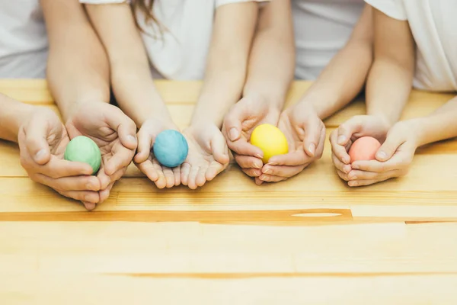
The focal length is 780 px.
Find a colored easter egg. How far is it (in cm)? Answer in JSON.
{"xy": [270, 141], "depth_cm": 105.2}
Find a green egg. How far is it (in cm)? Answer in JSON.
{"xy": [84, 152], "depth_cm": 98.9}
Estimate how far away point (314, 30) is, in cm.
139.7
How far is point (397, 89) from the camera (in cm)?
117.9
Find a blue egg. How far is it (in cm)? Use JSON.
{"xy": [170, 148], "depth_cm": 101.7}
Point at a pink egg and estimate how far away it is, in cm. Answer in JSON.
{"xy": [364, 149], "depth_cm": 104.4}
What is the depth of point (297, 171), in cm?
105.7
